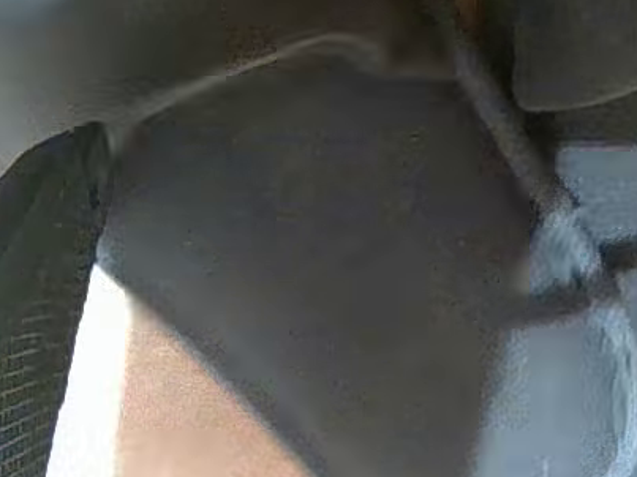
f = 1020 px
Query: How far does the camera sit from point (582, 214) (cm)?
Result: 18.8 cm
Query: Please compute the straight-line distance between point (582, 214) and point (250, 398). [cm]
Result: 7.2 cm
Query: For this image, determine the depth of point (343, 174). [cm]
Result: 17.1 cm
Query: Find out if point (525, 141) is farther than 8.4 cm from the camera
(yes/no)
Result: yes
